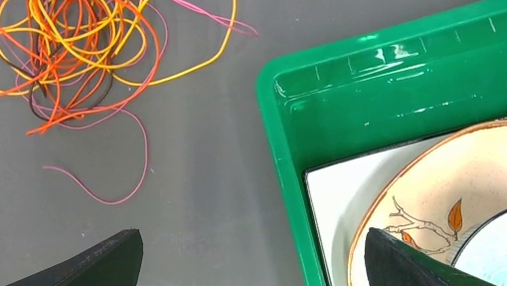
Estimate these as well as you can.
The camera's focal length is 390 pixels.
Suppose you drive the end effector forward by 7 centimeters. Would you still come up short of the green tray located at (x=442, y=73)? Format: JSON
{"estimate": true}

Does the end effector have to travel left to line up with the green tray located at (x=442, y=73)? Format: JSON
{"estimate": false}

